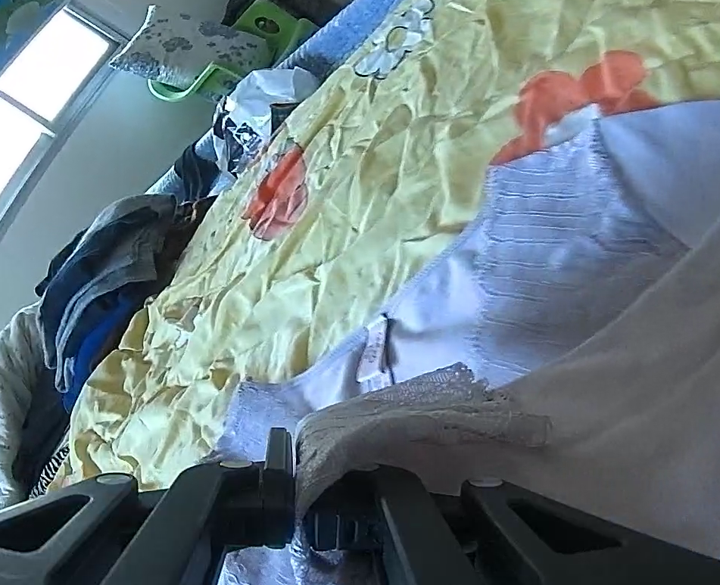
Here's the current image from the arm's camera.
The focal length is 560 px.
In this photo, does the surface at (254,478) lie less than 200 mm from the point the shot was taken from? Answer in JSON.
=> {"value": true}
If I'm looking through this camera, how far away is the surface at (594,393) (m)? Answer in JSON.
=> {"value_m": 0.141}
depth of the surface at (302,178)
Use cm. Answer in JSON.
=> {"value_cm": 50.1}
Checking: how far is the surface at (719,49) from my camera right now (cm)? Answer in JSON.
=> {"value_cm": 18.5}
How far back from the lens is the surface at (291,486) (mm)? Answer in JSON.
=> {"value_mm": 97}
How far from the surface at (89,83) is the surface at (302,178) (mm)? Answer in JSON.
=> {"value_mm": 2067}
